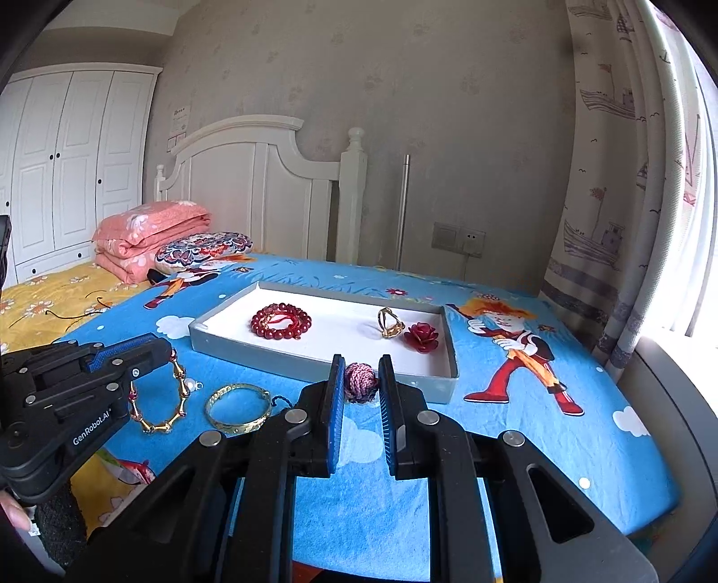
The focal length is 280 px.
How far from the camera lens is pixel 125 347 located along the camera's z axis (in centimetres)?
12.5

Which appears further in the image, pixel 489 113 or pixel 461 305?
pixel 489 113

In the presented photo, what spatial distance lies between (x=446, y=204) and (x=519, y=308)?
1.604ft

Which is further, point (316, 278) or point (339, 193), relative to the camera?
point (339, 193)

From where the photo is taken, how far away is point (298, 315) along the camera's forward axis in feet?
1.229

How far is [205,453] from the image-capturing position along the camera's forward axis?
0.054m

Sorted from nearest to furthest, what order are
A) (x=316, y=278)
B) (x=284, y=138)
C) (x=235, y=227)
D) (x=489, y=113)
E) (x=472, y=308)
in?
(x=472, y=308)
(x=316, y=278)
(x=489, y=113)
(x=284, y=138)
(x=235, y=227)

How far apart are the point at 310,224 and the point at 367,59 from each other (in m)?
0.722

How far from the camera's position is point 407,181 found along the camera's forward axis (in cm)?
80.2

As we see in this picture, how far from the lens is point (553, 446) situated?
0.587 ft

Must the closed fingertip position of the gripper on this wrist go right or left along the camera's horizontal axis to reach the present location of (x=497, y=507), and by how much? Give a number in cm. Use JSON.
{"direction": "right", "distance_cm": 3.3}

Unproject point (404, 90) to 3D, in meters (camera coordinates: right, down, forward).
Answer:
(0.153, -0.734, 0.776)

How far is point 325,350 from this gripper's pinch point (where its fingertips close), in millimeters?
191

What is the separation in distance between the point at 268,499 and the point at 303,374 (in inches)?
8.64

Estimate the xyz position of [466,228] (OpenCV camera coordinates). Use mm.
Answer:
(348, -227, 849)

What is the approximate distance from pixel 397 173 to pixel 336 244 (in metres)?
0.334

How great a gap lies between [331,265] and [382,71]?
0.797 m

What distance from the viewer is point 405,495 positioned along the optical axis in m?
0.152

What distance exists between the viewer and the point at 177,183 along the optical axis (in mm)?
1321

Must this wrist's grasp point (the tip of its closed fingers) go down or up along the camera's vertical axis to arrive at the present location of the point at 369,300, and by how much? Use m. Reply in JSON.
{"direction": "up", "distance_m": 0.031}

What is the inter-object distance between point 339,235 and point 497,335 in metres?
0.706

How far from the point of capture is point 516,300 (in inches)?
21.26

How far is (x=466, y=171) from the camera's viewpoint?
793 mm

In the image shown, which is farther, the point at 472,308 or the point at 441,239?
the point at 441,239

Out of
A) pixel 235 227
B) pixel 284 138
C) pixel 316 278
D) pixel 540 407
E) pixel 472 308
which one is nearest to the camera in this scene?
pixel 540 407

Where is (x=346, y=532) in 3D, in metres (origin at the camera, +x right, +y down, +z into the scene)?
(-0.009, 0.144, 0.123)

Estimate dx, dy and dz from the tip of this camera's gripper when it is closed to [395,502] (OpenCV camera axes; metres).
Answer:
(0.022, 0.101, 0.017)
